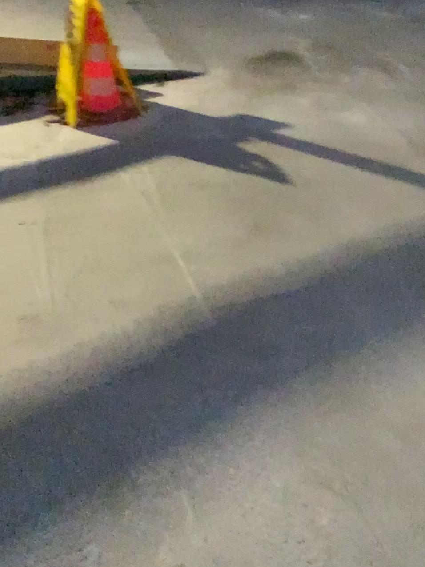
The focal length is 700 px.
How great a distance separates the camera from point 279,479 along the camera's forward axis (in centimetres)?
164

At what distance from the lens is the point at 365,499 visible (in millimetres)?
1598

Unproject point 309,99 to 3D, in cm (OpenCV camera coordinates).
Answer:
(49, -93, 349)

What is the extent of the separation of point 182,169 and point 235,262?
0.69 meters

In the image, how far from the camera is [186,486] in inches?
64.4

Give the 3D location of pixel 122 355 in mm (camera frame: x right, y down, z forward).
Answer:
(-250, 201, 1988)

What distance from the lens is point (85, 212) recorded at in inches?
103

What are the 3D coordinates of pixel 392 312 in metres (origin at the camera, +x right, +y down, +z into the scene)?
(0.55, 0.09, 2.13)

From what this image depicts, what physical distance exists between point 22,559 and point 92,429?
14.0 inches

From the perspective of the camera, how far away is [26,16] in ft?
13.3

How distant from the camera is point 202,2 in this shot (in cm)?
482

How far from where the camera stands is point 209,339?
2.03 meters

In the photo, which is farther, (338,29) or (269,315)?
(338,29)

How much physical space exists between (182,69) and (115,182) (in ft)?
3.94

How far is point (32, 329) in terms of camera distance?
2.08m

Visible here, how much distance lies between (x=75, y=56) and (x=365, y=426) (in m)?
2.14

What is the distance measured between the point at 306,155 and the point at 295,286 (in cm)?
94

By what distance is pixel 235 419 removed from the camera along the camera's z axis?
1.79 m

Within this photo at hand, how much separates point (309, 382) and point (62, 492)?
2.23 ft
